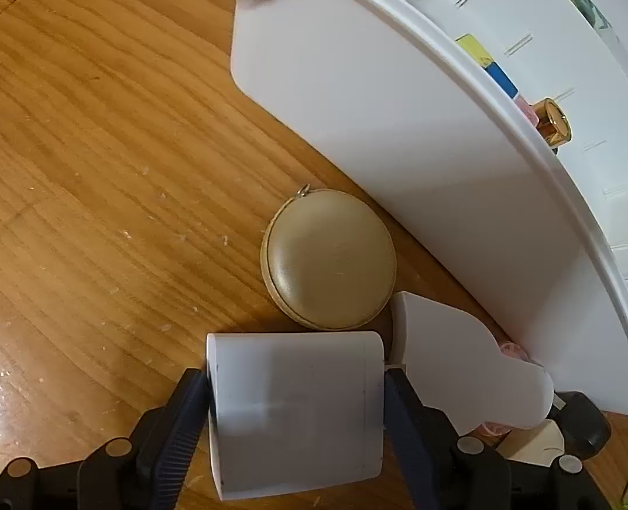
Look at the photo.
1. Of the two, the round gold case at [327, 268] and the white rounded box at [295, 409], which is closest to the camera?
The white rounded box
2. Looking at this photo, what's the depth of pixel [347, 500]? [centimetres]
12.8 centimetres
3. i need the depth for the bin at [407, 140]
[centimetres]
11.4 centimetres
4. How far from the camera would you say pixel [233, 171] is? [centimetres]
13.9 centimetres
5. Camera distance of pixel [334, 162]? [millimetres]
150 millimetres
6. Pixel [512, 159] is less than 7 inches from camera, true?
Yes
